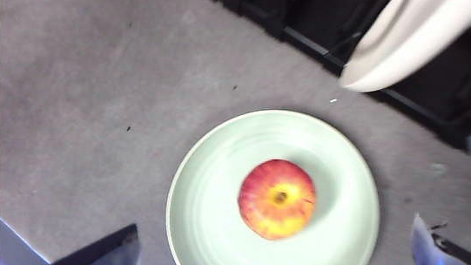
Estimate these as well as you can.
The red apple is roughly 6.6 cm across.
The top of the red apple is 7.0 cm above the table.
